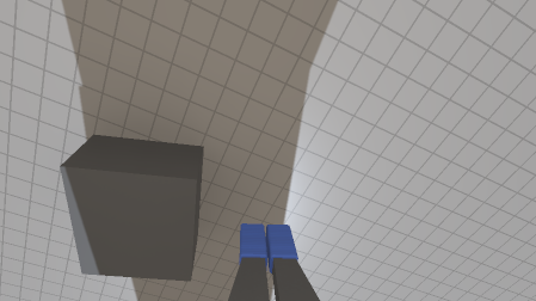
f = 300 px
am i left of the block
Answer yes or no.
no

How far vertically does the block sit from the gripper's forward line, in the gripper's own frame?
Go 0.014 metres up.

What's the along-axis gap between the gripper tips and the spot at pixel (66, 4)?
The spot at pixel (66, 4): 0.011 metres.

Euclidean distance, fingertips → the spot at pixel (202, 103)?
About 0.055 metres.

Starting from the current fingertip position, how should the arm move in the gripper frame to reach the spot at pixel (522, 183)?
Move the gripper 0.119 metres to the right, 0.010 metres up and 0.026 metres forward.

Is the spot at pixel (66, 4) leftward or rightward of the gripper?
The answer is left.

